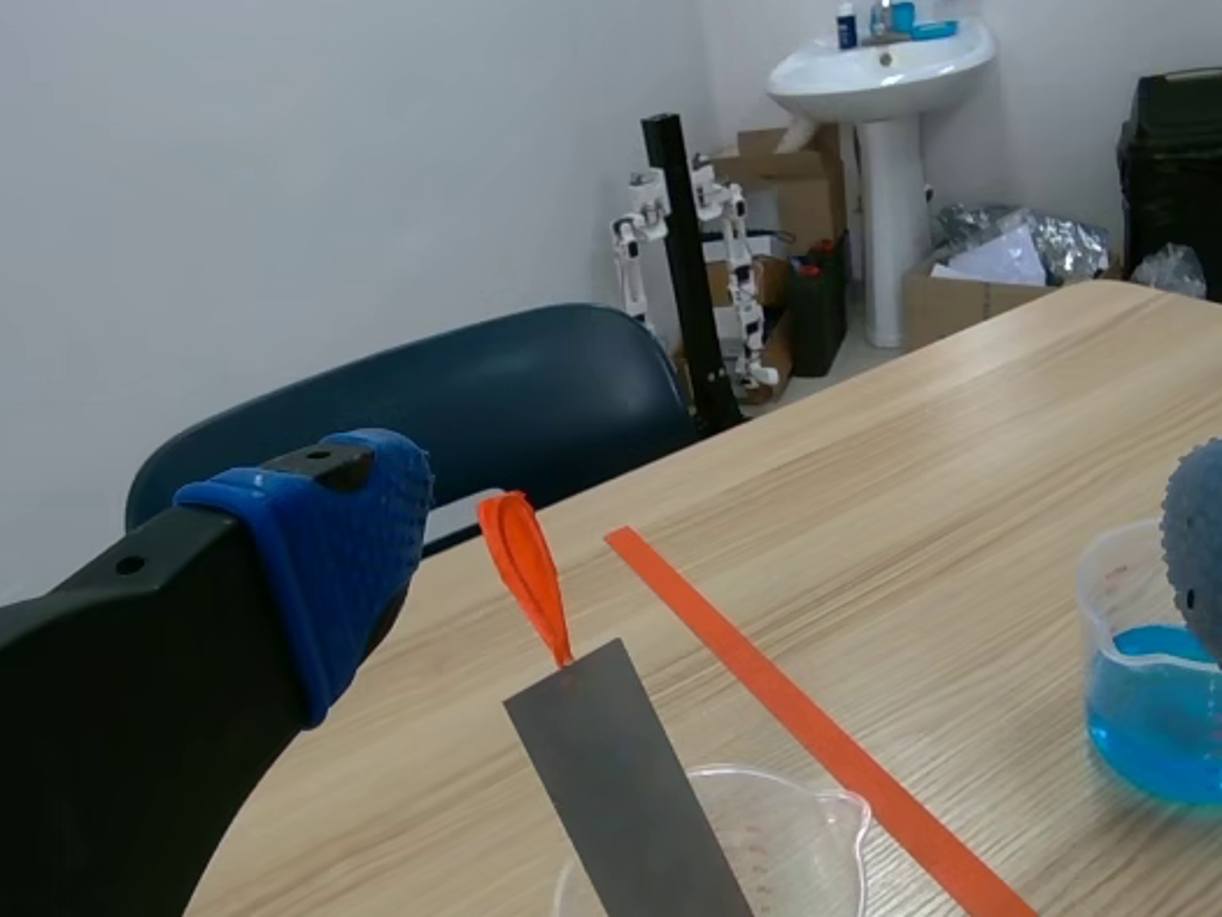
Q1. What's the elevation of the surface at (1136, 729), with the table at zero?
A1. 0.040 m

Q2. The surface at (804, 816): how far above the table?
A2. 0.083 m

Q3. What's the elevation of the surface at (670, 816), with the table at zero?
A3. 0.081 m

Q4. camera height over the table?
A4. 0.324 m

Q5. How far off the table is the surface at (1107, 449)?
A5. 0.000 m

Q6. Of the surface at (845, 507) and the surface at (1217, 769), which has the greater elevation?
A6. the surface at (1217, 769)

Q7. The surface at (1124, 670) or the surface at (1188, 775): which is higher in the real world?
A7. the surface at (1124, 670)

